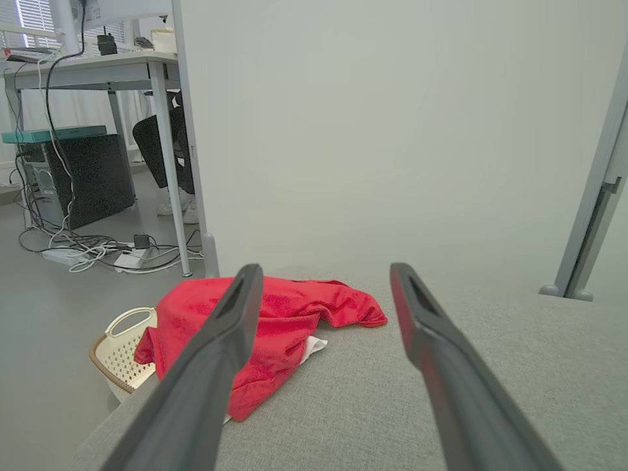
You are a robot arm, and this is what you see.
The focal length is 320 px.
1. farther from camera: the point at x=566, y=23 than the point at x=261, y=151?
no
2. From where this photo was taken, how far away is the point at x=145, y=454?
It's 50 millimetres away.
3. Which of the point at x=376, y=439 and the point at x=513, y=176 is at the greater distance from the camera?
The point at x=513, y=176, it's more distant.
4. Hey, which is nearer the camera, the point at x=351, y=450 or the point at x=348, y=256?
The point at x=351, y=450 is the nearer one.
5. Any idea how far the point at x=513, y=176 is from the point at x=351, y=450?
The distance is about 676 millimetres.
